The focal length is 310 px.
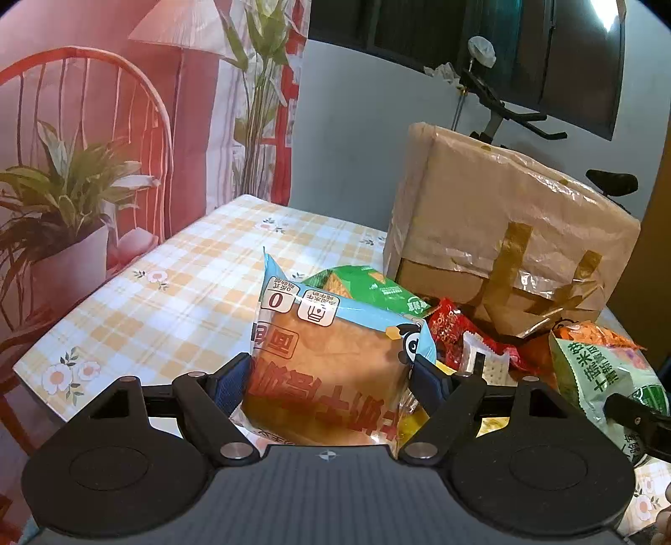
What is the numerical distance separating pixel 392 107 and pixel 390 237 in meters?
1.173

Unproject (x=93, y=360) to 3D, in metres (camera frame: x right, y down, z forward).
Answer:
(-0.228, 0.074, 0.235)

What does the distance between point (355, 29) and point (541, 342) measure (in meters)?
1.546

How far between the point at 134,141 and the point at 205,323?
0.944 feet

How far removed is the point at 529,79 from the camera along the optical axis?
119.8 centimetres

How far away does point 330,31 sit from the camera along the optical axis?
1087mm

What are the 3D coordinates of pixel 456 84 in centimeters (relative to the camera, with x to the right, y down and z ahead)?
(73.0, -113.0, 140.6)

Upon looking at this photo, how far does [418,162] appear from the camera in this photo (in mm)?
279

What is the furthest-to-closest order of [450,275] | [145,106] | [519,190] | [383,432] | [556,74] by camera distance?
1. [556,74]
2. [145,106]
3. [450,275]
4. [519,190]
5. [383,432]

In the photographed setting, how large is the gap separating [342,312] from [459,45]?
207.5 centimetres

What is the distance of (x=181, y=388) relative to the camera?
0.086 meters

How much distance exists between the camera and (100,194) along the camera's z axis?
12.82 inches

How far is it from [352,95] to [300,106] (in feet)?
0.864

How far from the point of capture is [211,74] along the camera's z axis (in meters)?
0.439

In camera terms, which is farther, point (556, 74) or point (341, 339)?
point (556, 74)

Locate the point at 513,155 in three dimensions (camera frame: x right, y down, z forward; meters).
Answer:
(0.171, -0.119, 0.234)

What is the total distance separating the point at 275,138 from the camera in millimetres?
762

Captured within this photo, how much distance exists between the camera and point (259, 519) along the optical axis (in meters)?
0.041

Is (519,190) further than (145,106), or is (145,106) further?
(145,106)

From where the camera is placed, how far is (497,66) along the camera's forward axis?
52.14 inches

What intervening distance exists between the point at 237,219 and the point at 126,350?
34.5 cm

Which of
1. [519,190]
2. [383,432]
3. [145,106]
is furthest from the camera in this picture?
[145,106]
